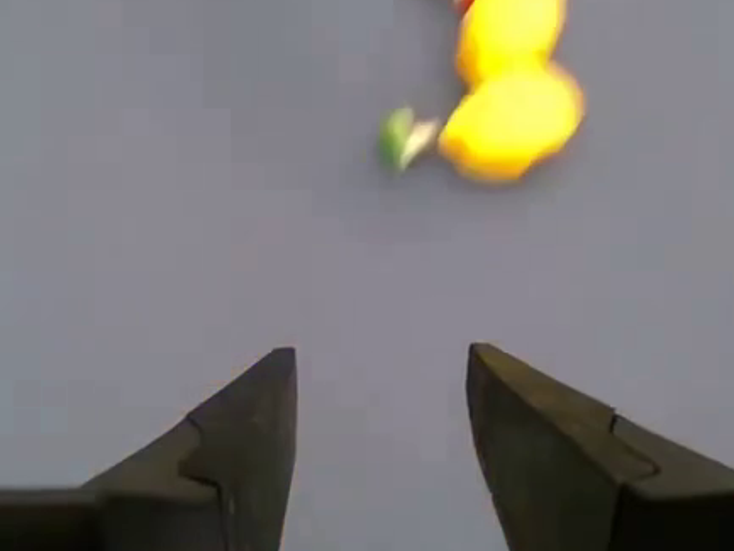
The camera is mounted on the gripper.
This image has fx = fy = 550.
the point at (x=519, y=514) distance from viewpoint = 9.6 cm
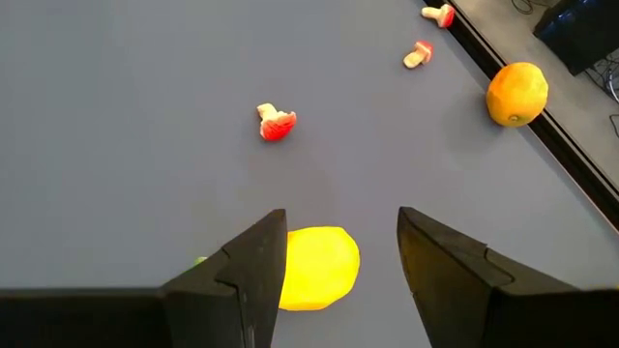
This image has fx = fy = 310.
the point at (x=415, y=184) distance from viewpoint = 28.4 cm
